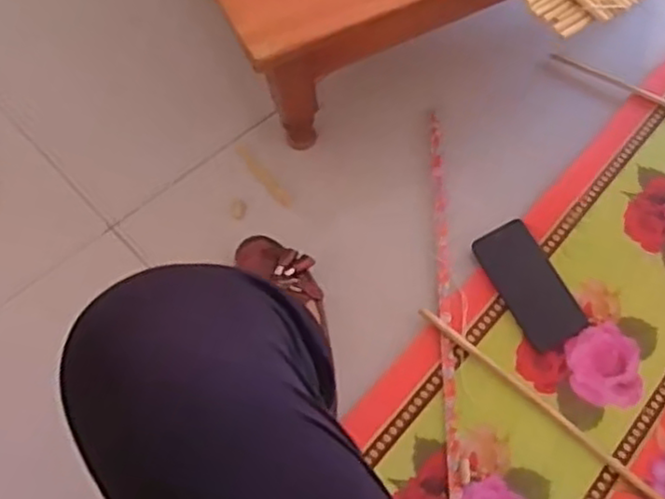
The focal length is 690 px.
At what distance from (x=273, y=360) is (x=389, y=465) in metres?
0.429

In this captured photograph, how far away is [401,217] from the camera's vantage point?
106.7 cm

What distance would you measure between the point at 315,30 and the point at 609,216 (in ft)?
1.464

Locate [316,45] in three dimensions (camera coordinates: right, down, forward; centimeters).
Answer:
(-1.3, -22.6, 76.9)

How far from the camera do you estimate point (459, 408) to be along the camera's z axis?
81.0cm

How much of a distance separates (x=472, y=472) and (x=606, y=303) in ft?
0.882

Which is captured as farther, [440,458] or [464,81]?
[464,81]

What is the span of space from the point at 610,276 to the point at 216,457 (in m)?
0.609

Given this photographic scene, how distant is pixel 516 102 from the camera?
976mm

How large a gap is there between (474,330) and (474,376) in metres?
0.057

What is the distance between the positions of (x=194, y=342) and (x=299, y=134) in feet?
1.923

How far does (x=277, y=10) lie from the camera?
2.526 ft

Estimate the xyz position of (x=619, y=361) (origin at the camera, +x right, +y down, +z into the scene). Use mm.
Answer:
(359, 143, 813)

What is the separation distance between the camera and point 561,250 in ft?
2.844

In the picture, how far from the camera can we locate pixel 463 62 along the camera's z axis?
1.009 meters

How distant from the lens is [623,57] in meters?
1.007

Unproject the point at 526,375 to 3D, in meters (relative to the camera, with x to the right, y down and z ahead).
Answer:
(0.239, 0.155, 0.823)

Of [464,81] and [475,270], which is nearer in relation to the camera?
[475,270]

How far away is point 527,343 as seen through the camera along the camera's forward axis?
2.741 feet

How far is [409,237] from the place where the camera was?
3.498 feet
